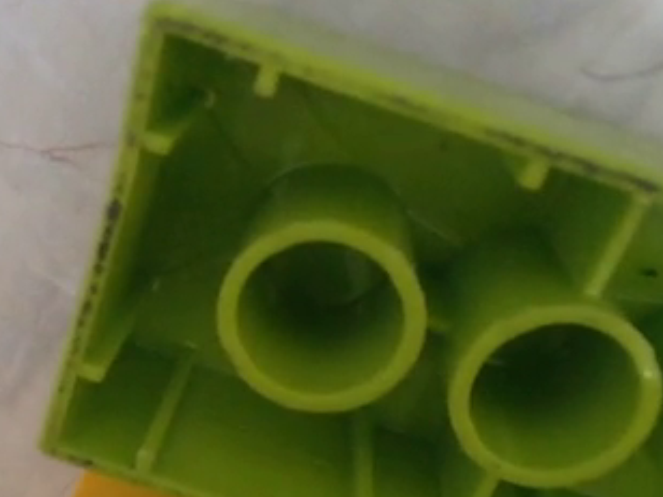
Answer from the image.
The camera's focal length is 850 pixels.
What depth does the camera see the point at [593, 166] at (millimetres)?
51 mm, roughly.

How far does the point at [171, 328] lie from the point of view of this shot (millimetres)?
The point at [171, 328] sits about 71 mm away.

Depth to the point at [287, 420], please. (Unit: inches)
Depth: 2.6 in.

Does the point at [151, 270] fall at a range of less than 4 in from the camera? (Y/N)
Y

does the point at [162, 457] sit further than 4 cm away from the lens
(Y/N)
Y

